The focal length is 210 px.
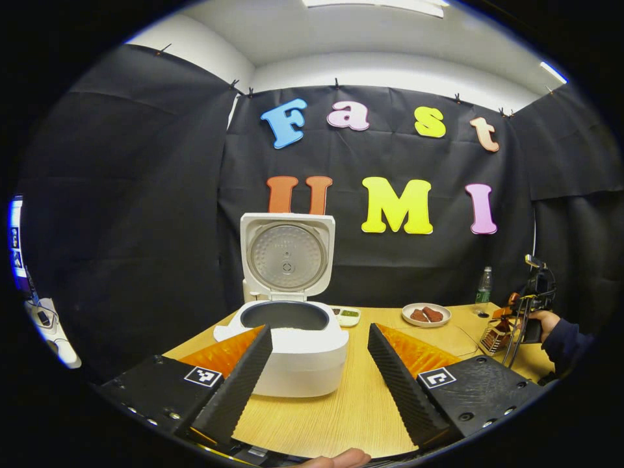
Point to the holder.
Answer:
(492, 335)

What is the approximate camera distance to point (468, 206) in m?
0.74

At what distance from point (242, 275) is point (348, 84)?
1.31 m

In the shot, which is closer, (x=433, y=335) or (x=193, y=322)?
(x=433, y=335)

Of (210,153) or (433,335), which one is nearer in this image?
(433,335)

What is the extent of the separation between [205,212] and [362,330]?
846mm

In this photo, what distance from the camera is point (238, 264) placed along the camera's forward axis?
0.95 meters

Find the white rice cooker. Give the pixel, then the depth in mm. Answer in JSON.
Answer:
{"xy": [297, 354], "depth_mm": 242}

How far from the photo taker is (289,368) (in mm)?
242

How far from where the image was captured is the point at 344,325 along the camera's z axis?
2.027 ft

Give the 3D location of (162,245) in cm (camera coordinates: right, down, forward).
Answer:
(-61.5, 4.9, 68.9)

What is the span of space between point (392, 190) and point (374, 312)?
586mm

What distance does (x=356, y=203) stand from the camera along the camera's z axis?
87.7 centimetres

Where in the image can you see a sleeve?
[567,341]

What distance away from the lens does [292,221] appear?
461 millimetres

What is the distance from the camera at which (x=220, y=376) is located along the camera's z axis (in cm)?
6.5

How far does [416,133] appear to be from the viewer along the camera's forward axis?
2.613 ft

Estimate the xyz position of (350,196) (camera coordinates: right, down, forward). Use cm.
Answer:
(16.4, -18.6, 88.2)

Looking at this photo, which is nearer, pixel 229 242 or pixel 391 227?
pixel 391 227

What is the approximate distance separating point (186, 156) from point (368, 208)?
85.7 cm
